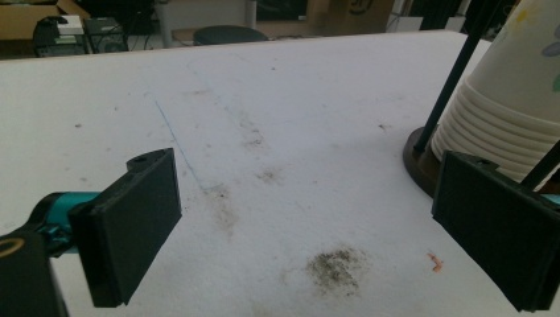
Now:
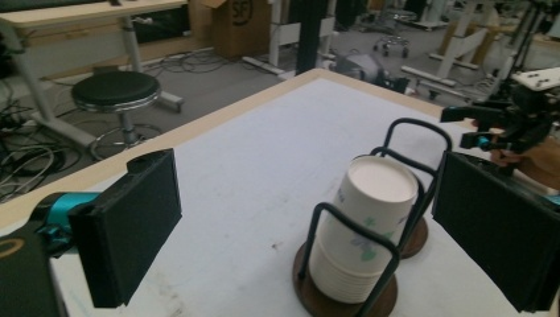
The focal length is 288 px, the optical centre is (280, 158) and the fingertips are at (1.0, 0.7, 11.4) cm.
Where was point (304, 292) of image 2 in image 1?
[421, 164]
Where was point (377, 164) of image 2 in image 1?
out of view
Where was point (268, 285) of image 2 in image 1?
[372, 154]
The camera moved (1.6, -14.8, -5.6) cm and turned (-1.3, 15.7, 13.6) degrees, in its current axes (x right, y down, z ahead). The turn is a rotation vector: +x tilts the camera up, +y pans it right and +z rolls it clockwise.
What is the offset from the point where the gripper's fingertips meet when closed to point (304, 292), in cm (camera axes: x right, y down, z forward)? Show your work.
Same point in image 1: (421, 164)
Lens distortion: small
Corrected for the turn = (421, 164) rotated by (1.3, -15.7, -13.6) degrees = (331, 136)
Disparity in y = 136 − 292 = -156 px
Pixels from centre = 136 − 158 = -22 px
Depth = (focal length × move down − pixels from centre × move ahead) / disparity = (288 × (-14.8) − (-22) × (-5.6)) / (-156) = (-4262.4 − 123.2) / (-156) = -4385.6 / (-156) = 28.1 cm
Right of the camera = (x − centre x) × depth / focal length = (304 − 280) × 28.1 / 288 = 2.3 cm
Down from the camera = (y − centre y) × depth / focal length = (292 − 158) × 28.1 / 288 = 13.1 cm
Offset = (right, down, depth) − fingertips = (2.3, 13.1, 28.1) − (1.0, 0.7, 11.4) = (1.3, 12.4, 16.7) cm
Would closing now pinch that exact spot? no
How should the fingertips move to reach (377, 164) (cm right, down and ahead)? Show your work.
Same point in image 1: out of view, so can't triangulate
Depth ≈ 24.1 cm
Right of the camera = (x − centre x) × depth / focal length = (377 − 280) × 24.1 / 288 = 8.1 cm
Down from the camera = (y − centre y) × depth / focal length = (164 − 158) × 24.1 / 288 = 0.5 cm
Offset = (right, down, depth) − fingertips = (8.1, 0.5, 24.1) − (1.0, 0.7, 11.4) = (7.1, -0.2, 12.7) cm
Would closing now pinch that exact spot? no
